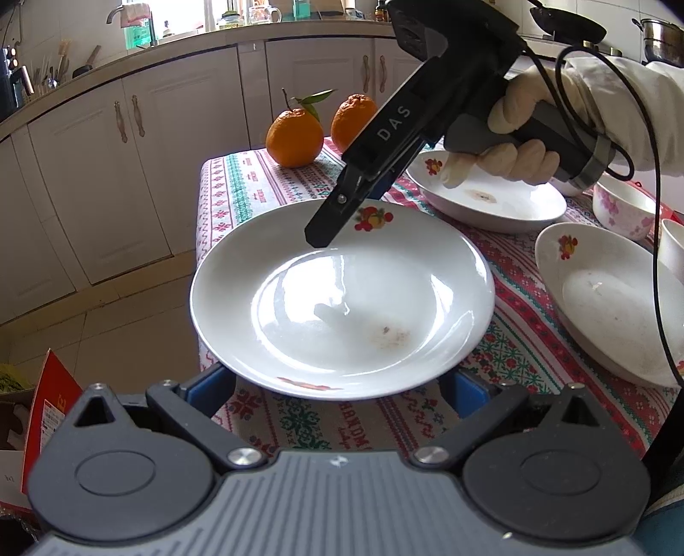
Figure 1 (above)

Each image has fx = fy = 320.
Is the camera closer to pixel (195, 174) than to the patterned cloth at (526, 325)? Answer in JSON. {"answer": false}
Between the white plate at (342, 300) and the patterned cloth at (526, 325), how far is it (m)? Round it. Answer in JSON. {"answer_m": 0.12}
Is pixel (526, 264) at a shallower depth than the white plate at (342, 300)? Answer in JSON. {"answer": false}
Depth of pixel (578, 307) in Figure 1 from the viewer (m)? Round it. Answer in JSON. {"answer_m": 0.19}
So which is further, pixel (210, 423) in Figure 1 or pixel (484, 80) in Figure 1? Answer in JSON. {"answer": "pixel (484, 80) in Figure 1"}
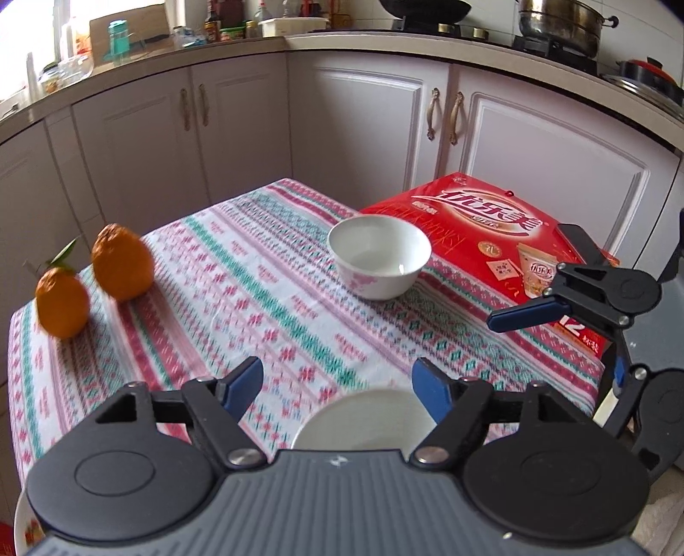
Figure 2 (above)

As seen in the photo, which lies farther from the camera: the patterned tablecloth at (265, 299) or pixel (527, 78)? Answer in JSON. {"answer": "pixel (527, 78)"}
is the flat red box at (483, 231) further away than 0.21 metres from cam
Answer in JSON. {"answer": true}
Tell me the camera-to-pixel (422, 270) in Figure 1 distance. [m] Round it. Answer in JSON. {"answer_m": 0.22}
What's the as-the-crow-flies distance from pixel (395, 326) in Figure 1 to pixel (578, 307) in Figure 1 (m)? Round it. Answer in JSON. {"answer_m": 0.15}
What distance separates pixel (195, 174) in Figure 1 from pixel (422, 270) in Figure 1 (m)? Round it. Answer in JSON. {"answer_m": 0.97}
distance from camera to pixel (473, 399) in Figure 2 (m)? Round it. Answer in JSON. {"answer_m": 0.09}
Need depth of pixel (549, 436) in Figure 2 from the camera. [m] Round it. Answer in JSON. {"answer_m": 0.06}
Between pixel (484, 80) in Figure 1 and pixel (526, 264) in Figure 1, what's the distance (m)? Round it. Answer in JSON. {"answer_m": 0.15}
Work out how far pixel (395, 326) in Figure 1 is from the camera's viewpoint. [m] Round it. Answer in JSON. {"answer_m": 0.18}
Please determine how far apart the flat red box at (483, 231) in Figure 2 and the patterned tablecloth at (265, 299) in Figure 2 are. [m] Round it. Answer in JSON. {"answer_m": 0.36}
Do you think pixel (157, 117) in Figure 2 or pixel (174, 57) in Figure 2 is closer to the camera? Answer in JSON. {"answer": "pixel (174, 57) in Figure 2"}
